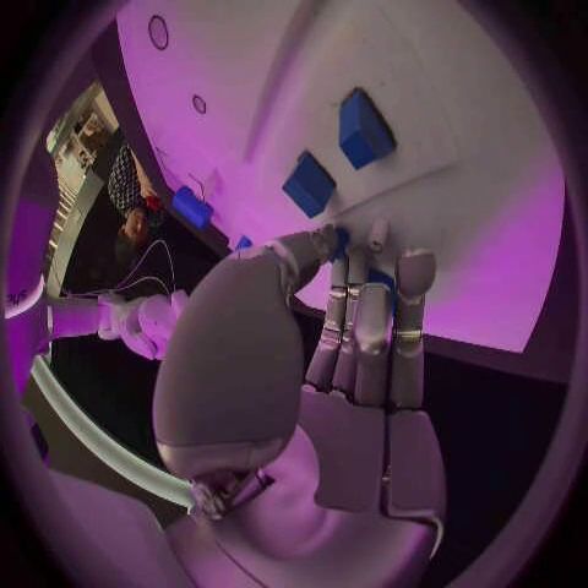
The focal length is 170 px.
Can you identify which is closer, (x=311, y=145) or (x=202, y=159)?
(x=311, y=145)

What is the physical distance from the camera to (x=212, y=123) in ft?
0.264

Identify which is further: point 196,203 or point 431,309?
point 196,203

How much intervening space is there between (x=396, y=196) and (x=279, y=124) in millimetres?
67

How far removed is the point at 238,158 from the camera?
0.336 ft

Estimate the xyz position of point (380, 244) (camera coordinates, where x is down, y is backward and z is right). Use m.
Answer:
(-0.023, -0.085, 0.047)

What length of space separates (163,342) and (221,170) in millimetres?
281

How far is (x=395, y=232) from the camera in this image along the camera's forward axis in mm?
87

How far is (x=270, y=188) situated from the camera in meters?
0.118

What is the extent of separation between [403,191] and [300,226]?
0.087 meters

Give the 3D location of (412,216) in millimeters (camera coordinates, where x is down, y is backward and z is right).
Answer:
(-33, -72, 61)

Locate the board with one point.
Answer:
[489, 161]

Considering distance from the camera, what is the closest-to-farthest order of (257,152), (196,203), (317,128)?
(317,128) → (257,152) → (196,203)

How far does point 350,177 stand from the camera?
0.235 feet

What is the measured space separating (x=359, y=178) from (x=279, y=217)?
0.089 metres

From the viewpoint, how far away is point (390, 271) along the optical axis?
0.389ft

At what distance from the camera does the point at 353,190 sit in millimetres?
77

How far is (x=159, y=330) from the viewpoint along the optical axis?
0.244m
